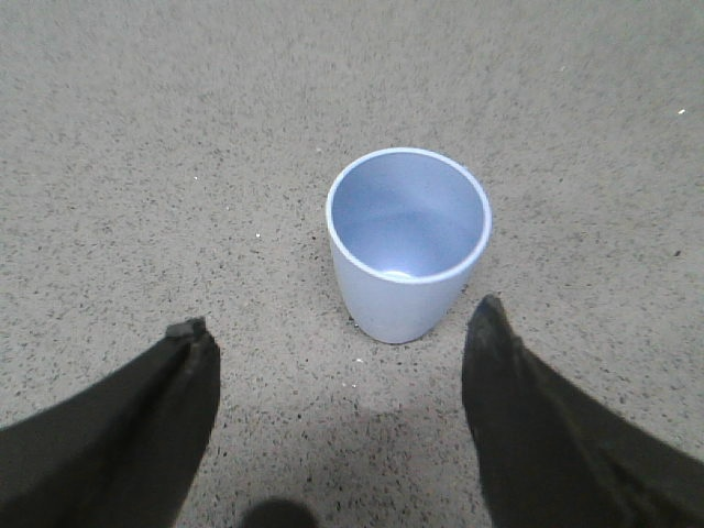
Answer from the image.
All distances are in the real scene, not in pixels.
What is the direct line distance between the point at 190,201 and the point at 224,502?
About 20.2cm.

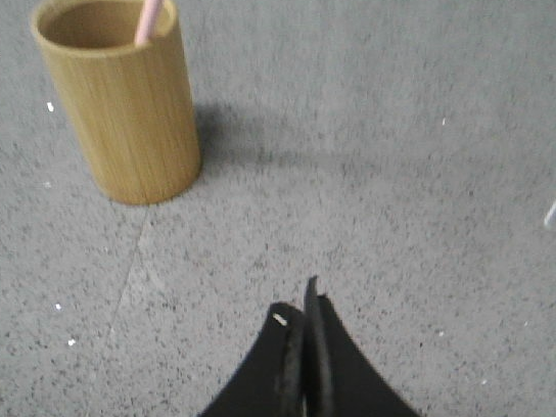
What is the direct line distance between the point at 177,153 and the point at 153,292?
About 9.5cm.

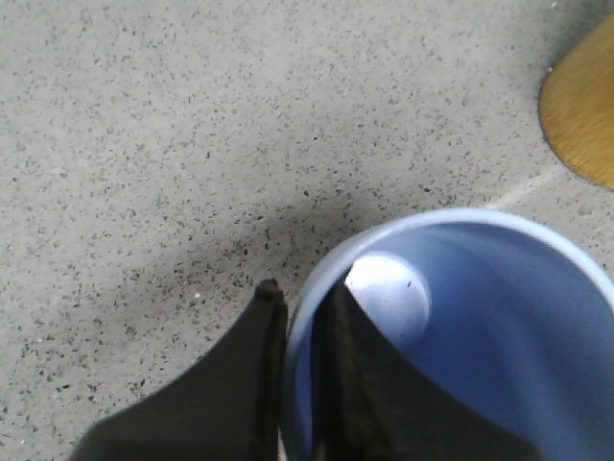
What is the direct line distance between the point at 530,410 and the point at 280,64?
About 19.4cm.

